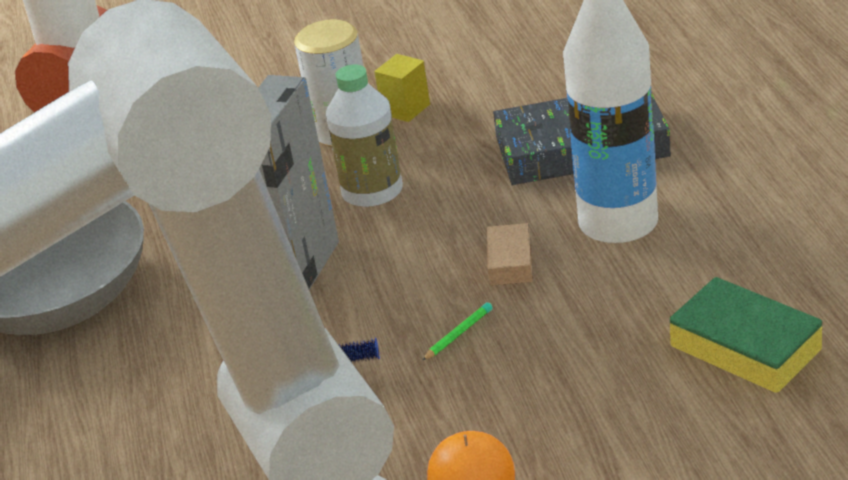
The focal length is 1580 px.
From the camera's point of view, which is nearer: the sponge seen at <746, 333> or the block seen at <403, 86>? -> The sponge, by the look of it.
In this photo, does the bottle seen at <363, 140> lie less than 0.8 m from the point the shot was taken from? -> no
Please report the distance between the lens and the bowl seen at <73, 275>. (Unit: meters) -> Roughly 1.55 m from the viewpoint.
